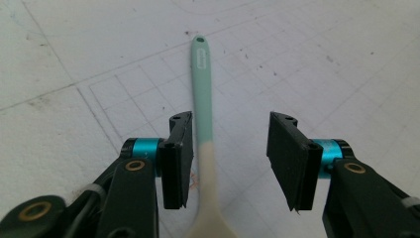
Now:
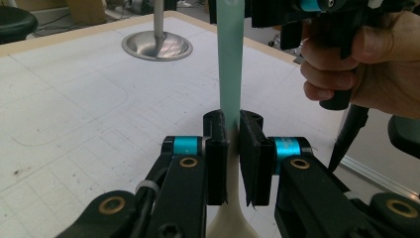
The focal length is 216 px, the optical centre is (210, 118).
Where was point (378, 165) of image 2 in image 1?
out of view
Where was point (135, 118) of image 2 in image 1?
[284, 14]
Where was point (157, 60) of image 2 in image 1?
out of view
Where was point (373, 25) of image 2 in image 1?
out of view
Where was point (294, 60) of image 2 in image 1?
out of view
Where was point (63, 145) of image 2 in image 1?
[221, 20]
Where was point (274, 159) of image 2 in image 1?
on the gripper
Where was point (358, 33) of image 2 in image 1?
out of view
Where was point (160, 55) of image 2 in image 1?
out of view
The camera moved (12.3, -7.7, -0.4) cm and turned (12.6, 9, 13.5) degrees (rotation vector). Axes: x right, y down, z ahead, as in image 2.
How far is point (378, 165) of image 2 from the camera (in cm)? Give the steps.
Same point in image 1: out of view, so can't triangulate
Depth ≈ 114.5 cm
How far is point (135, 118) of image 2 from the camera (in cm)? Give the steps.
Same point in image 1: (284, 14)
Lens distortion: small
With the camera's turn undone = (284, 14) rotated by (-12.6, -9, -13.5) degrees = (226, 61)
Shift in x = 226 − 135 = 91 px
Pixels from centre = 226 − 210 = 16 px
Depth = (focal length × move right − pixels from centre × move ahead) / shift = (216 × 12.3 − 16 × (-0.4)) / 91 = (2656.8 − (-6.4)) / 91 = 2663.2 / 91 = 29.3 cm
